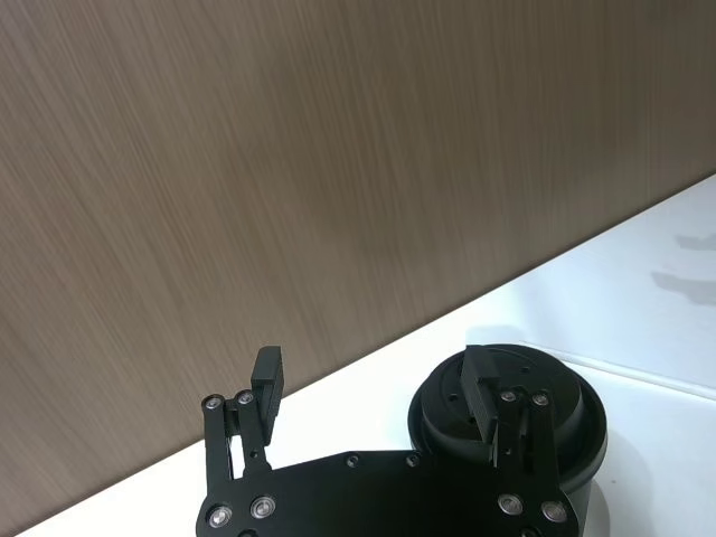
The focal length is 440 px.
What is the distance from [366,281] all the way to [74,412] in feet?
0.86

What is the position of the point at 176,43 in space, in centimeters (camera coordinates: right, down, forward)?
(-12.4, -15.6, 29.9)

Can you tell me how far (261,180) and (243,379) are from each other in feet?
0.58

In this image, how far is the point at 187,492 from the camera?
0.35 metres

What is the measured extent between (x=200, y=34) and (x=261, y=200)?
0.12 metres

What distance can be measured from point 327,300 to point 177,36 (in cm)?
23.7

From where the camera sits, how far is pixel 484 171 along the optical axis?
441 mm

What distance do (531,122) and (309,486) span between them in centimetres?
43.7

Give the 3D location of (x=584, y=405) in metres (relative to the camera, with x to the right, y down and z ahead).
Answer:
(0.103, 0.061, 0.197)

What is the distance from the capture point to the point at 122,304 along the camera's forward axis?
13.13 inches

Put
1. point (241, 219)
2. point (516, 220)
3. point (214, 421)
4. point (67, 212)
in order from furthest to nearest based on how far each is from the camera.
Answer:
point (516, 220), point (241, 219), point (67, 212), point (214, 421)

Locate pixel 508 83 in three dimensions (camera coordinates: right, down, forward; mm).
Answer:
(146, -180, 421)

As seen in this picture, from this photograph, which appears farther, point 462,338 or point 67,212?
point 462,338

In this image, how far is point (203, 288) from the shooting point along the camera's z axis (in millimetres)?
356

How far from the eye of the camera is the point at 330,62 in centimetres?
34.5

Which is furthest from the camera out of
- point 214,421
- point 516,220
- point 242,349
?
point 516,220

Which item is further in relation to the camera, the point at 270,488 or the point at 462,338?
the point at 462,338

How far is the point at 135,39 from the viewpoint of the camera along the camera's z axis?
28.9cm

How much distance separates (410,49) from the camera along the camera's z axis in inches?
14.55

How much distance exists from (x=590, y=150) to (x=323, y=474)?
0.50m

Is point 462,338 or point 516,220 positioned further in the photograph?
point 516,220

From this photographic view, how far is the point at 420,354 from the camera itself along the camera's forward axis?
1.393 ft

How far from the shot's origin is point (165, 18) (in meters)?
0.29
